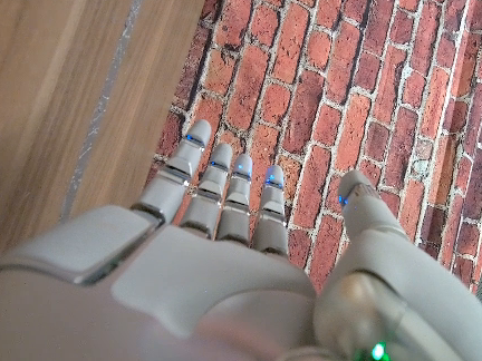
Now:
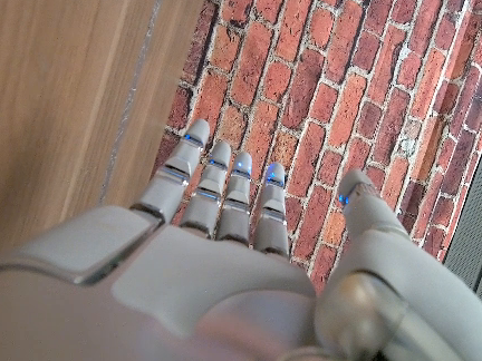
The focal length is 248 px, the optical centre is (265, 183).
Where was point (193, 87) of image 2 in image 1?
[186, 112]
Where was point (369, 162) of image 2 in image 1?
[381, 186]
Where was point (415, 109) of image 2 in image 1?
[425, 128]
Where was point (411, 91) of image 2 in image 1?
[418, 110]
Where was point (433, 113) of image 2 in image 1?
[444, 131]
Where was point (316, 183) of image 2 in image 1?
[324, 212]
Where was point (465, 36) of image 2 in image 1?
[466, 54]
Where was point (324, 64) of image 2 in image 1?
[324, 84]
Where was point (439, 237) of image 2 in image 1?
[467, 270]
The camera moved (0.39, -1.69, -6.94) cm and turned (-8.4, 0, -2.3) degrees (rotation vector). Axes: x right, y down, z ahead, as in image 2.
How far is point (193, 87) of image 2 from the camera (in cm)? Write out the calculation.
Match in image 1: (186, 112)
Lens distortion: small, but non-square pixels can throw off triangulation
Depth ≈ 56.8 cm
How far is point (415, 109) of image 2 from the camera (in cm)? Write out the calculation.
Match in image 1: (425, 128)
Lens distortion: small, but non-square pixels can throw off triangulation
Depth ≈ 68.4 cm
